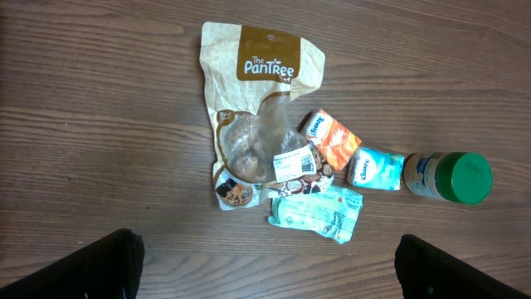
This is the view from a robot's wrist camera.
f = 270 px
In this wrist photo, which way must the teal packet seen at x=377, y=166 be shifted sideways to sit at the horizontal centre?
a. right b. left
b. left

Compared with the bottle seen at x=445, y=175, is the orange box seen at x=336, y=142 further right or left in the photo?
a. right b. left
b. left

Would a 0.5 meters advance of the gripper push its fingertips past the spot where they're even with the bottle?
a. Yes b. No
a. Yes

